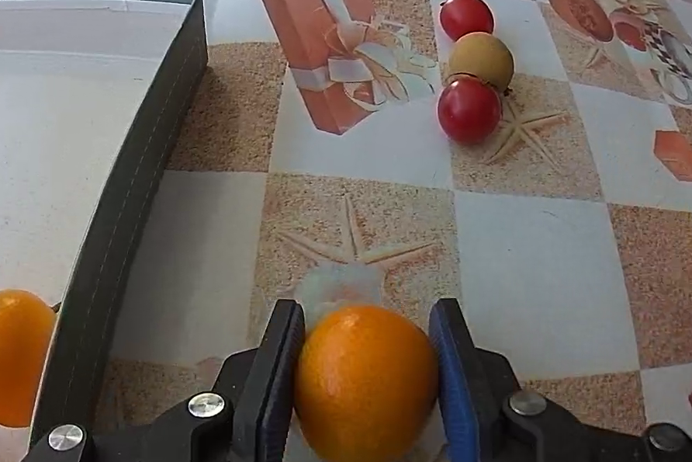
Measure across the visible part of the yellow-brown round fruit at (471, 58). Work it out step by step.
Physical span ≈ 2.6 cm
Endpoints: (448, 53), (514, 67)
Apparent span = √((514 - 448)² + (67 - 53)²) = 67 px
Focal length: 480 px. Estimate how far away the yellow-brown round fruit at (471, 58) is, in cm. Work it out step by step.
Depth = focal length × physical span / apparent span = 480 × 2.6 / 67 = 18.6 cm
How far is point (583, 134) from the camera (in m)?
0.187
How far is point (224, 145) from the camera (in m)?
0.161
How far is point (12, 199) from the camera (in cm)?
13.5
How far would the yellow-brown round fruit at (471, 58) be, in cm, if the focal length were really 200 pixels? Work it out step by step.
Depth = focal length × physical span / apparent span = 200 × 2.6 / 67 = 7.8 cm
